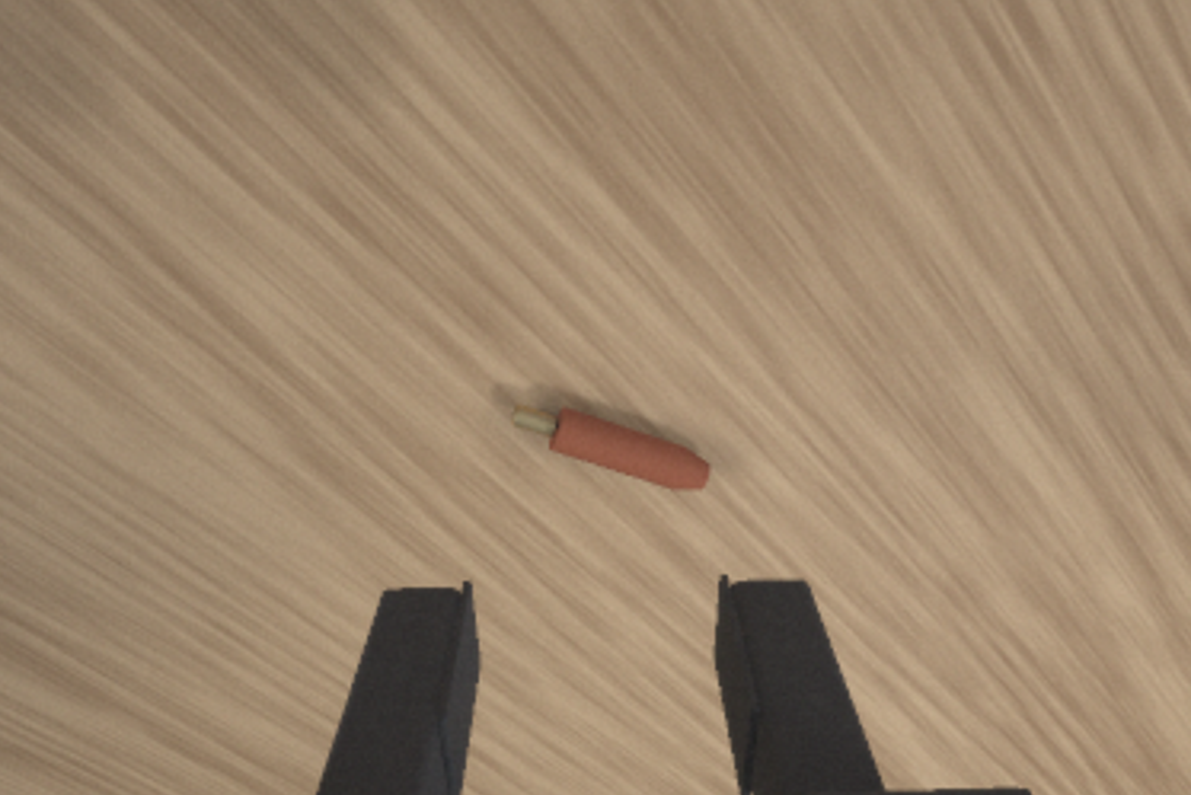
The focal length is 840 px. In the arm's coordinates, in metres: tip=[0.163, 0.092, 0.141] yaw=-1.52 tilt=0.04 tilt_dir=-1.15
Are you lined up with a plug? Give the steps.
Plug: pixel (614, 448)
Going straight down, the gripper lands at: (576, 378)
Gap right in the image ~ 0.008 m
Gap up in the image ~ -0.013 m
Image right, in the arm's axes = (cos(yaw), sin(yaw)) = (cos(-1.52), sin(-1.52)) = (0.051, -0.999)
Image up, in the arm's axes = (-sin(yaw), cos(yaw)) = (0.999, 0.051)
Move = gap right * image right + gap up * image up = 0.008 * (0.051, -0.999) + (-0.013) * (0.999, 0.051) = (-0.013, -0.009) m
Goal = tip + move = (0.163, 0.092) + (-0.013, -0.009) = (0.150, 0.083) m
Length of the move = sqrt((-0.013)**2 + (-0.009)**2) = 0.016 m
Lined up (within 0.02 m)? 0.016 < 0.02, so yes
